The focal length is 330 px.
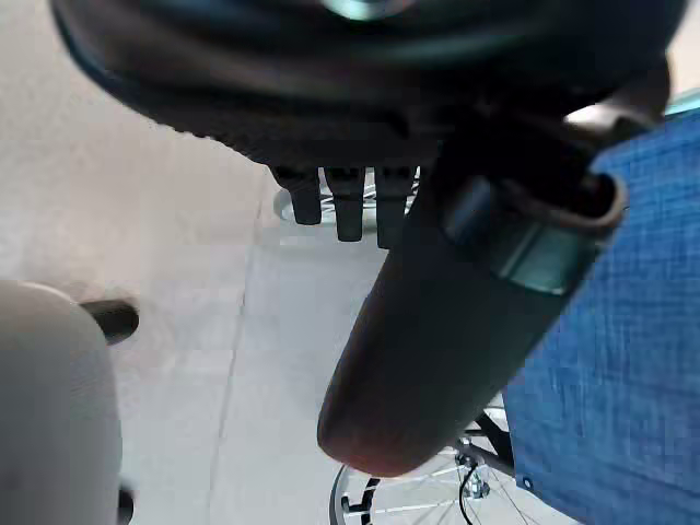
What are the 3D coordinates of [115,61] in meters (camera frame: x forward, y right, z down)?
(0.045, -0.034, -0.029)

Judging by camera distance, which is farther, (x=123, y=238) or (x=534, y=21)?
(x=123, y=238)

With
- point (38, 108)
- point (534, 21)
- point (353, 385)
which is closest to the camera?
point (534, 21)

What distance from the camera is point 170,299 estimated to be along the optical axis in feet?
1.99

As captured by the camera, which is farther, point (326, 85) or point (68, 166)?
point (68, 166)

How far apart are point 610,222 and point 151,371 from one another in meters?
0.75

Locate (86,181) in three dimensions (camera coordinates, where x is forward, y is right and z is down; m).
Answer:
(0.552, -0.462, -0.157)

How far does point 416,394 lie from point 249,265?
0.59 meters

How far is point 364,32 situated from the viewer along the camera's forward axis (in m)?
0.04

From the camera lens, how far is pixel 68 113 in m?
0.53

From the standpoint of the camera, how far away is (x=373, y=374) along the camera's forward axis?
6.5cm

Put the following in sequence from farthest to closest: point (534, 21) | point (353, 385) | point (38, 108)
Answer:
point (38, 108)
point (353, 385)
point (534, 21)

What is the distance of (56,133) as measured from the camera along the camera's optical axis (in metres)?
0.54

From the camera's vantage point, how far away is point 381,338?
0.06 m

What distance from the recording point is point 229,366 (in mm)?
631

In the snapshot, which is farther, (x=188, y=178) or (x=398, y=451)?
(x=188, y=178)

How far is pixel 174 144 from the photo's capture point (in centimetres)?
56.4

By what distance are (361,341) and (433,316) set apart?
19mm

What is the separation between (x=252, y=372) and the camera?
2.043 ft

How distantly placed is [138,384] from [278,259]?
36.2 centimetres

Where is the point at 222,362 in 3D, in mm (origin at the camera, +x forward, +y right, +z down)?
(630, -269, 165)

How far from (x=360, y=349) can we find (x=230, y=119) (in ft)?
0.16

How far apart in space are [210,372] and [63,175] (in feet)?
1.35
